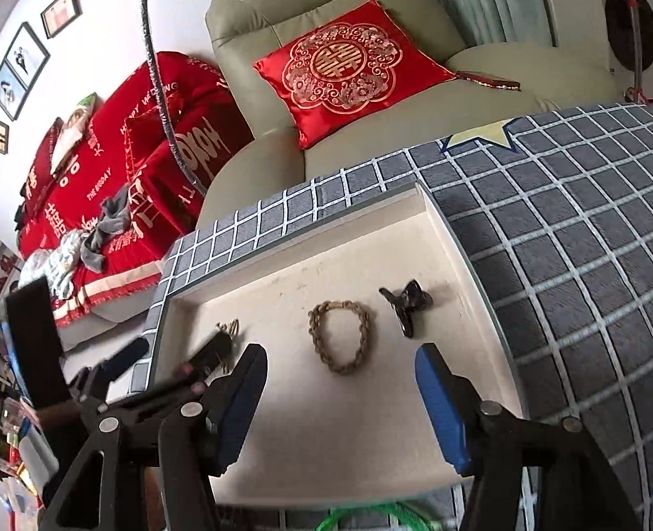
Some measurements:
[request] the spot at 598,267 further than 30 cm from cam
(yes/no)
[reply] No.
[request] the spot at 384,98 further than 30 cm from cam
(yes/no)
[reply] Yes.
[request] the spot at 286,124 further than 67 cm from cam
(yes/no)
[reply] Yes.
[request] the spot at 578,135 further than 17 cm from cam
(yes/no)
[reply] Yes.
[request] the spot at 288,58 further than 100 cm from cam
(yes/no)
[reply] No.
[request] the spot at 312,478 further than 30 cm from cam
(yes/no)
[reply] No.
